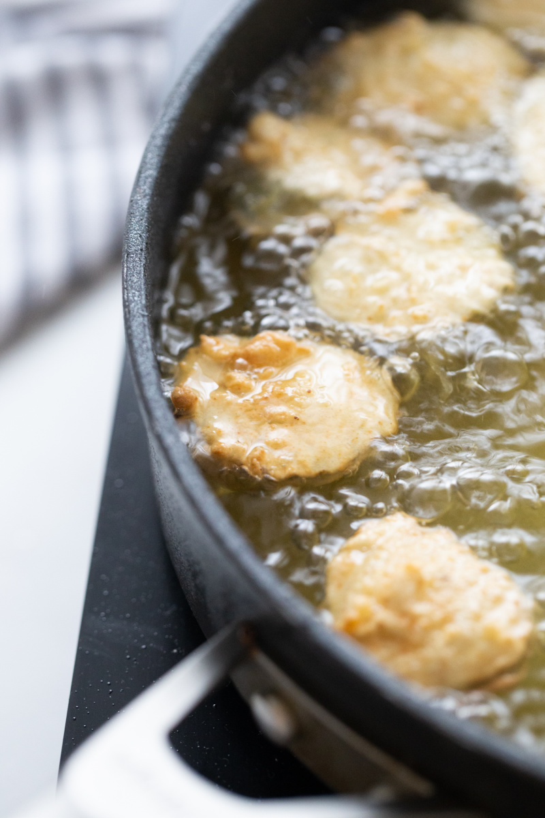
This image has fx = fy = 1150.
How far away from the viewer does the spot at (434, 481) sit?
Depth: 26.4cm.

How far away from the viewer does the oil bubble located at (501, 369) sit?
Depth: 28.0cm.

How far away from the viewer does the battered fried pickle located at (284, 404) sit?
Depth: 26.8cm.

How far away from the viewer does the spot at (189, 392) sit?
Depth: 27.0cm.

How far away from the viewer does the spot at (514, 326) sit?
Depth: 28.9cm.

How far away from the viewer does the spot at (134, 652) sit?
Depth: 28.2cm.

